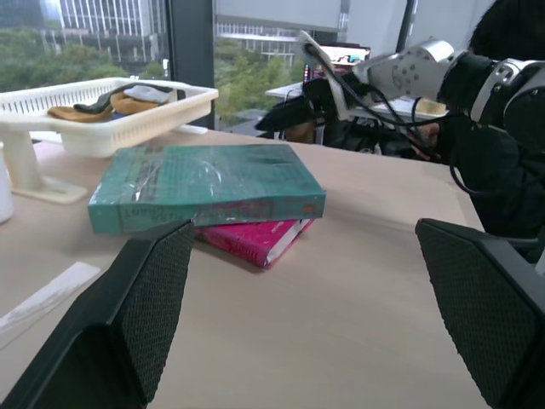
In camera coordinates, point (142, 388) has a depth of 7 cm.
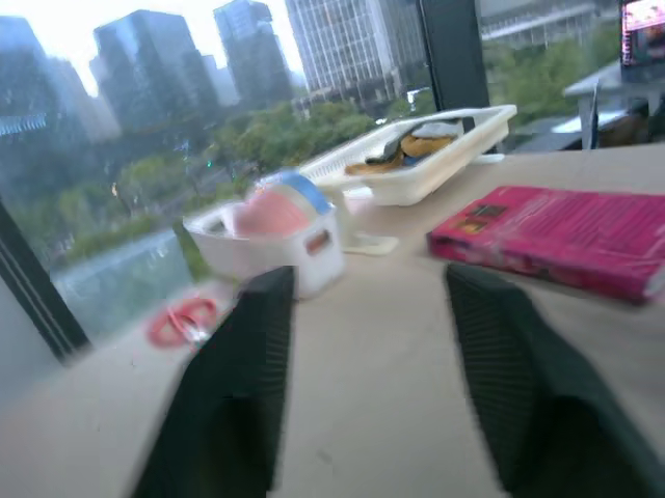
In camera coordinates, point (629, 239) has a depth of 35 cm.
